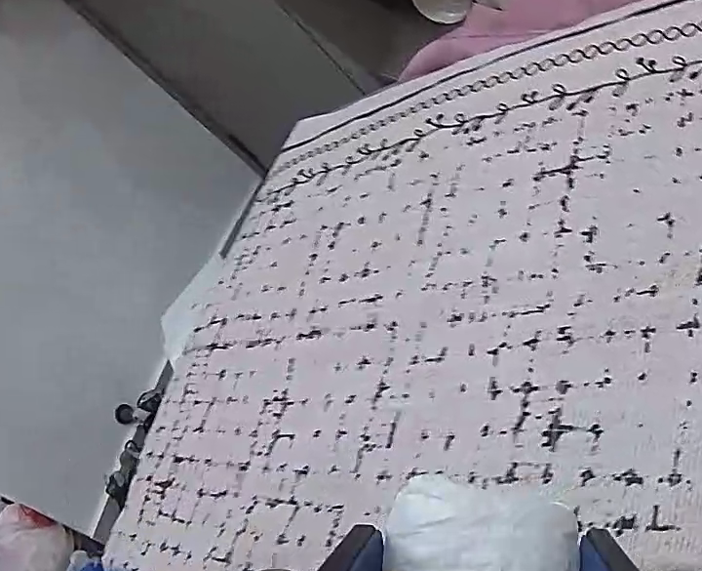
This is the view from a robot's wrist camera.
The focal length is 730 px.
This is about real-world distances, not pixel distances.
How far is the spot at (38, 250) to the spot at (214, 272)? Best guess: 0.37 meters.
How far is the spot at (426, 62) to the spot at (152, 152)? Best guess: 1.09 meters.
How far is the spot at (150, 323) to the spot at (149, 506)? Best guess: 1.09 meters.
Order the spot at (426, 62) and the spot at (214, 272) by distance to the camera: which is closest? Should be the spot at (426, 62).
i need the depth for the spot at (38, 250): The spot at (38, 250) sits about 1.39 meters away.
